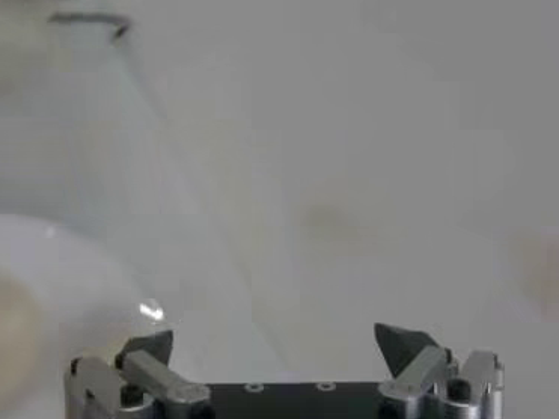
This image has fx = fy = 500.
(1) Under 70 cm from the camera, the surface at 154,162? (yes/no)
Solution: Yes.
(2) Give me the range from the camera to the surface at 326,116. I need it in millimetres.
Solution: 563 mm.
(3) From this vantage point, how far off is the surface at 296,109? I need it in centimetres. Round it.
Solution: 57 cm.
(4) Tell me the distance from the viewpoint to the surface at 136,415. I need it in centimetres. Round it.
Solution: 14 cm.
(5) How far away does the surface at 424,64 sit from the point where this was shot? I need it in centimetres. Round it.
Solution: 52 cm.
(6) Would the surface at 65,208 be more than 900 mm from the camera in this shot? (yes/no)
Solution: No.
